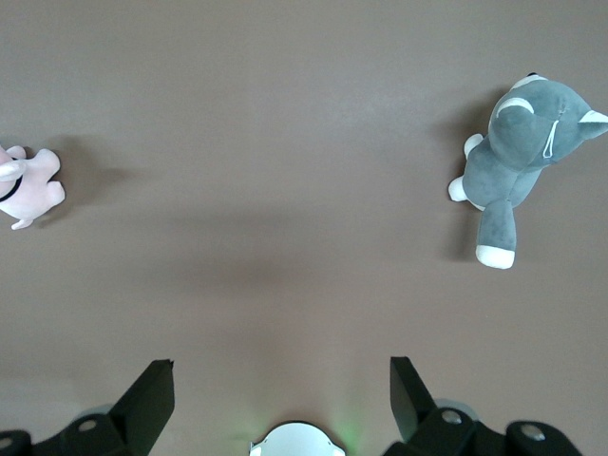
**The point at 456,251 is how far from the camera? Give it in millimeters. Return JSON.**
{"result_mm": 642}

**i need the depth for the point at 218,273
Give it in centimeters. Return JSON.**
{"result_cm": 66.7}

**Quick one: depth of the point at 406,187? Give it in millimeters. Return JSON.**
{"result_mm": 623}

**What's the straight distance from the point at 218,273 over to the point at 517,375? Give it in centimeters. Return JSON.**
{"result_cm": 59.4}

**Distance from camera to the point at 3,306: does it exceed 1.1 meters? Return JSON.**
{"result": false}

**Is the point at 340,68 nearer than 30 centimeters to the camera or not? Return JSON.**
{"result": false}

